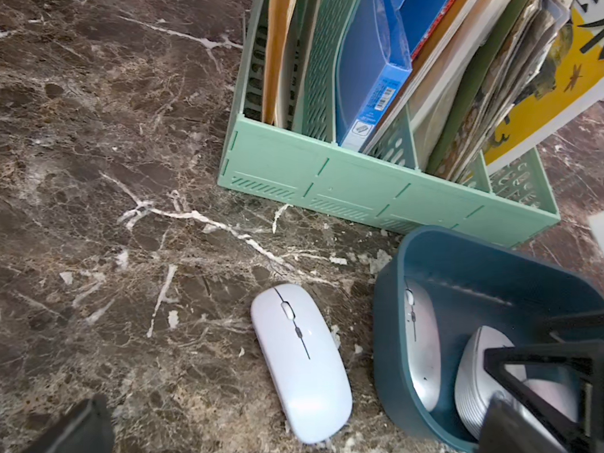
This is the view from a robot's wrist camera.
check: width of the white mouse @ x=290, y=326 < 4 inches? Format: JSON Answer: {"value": true}
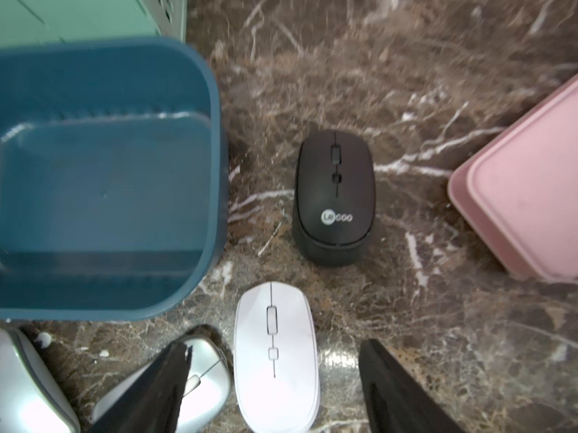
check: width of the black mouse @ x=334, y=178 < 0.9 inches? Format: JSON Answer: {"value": false}
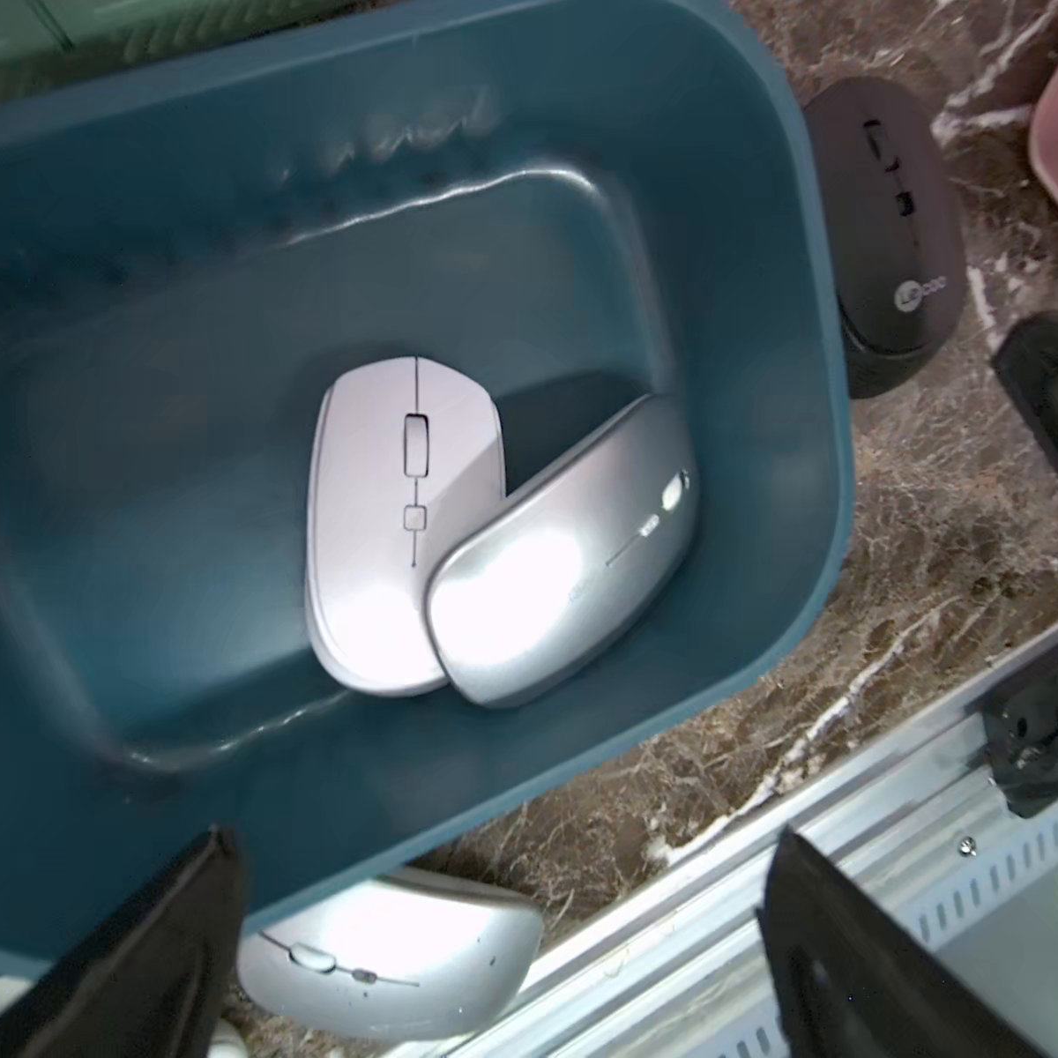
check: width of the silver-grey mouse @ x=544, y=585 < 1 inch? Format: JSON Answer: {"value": false}
